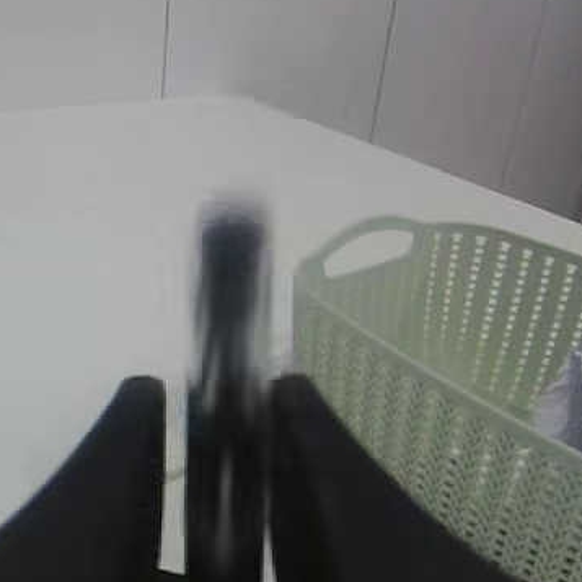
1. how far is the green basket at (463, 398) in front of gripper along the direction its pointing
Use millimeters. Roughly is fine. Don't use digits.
One hundred thirty-four millimetres
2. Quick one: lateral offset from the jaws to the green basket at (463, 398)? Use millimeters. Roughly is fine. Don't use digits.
Eighty-five millimetres right
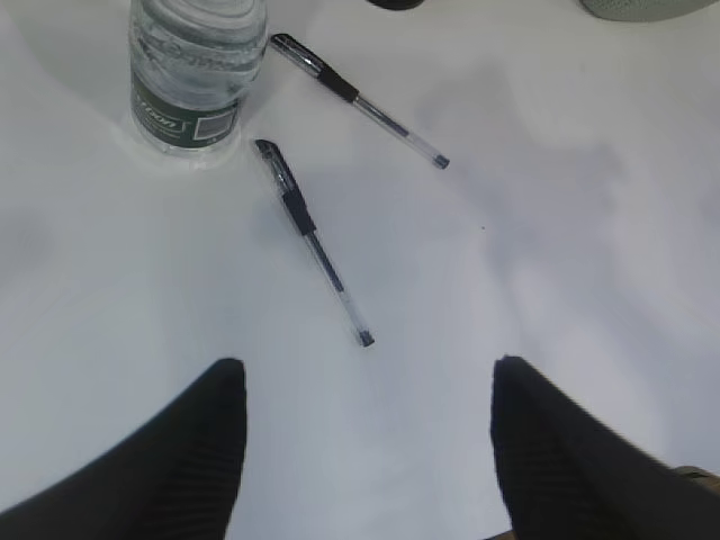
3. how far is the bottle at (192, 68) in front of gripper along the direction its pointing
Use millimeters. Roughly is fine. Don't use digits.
One hundred fifty millimetres
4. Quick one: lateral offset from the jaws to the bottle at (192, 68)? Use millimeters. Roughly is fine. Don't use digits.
Seventy-five millimetres left
